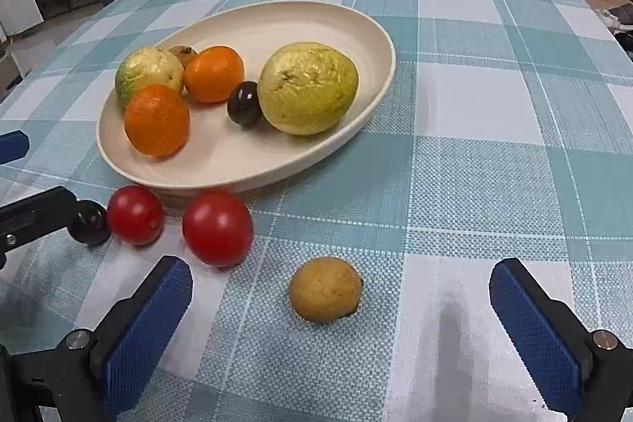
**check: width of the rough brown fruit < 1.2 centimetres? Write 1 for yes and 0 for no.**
0

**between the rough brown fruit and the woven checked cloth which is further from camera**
The woven checked cloth.

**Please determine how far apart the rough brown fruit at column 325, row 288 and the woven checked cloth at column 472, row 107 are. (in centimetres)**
About 14.6 centimetres.

